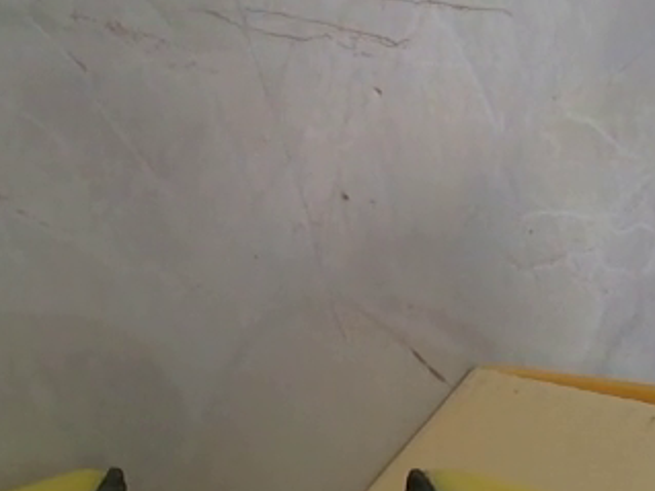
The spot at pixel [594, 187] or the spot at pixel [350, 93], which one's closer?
the spot at pixel [350, 93]
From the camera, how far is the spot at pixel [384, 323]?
125 mm
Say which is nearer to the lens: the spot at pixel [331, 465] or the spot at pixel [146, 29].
the spot at pixel [146, 29]
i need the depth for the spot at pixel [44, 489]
81 mm
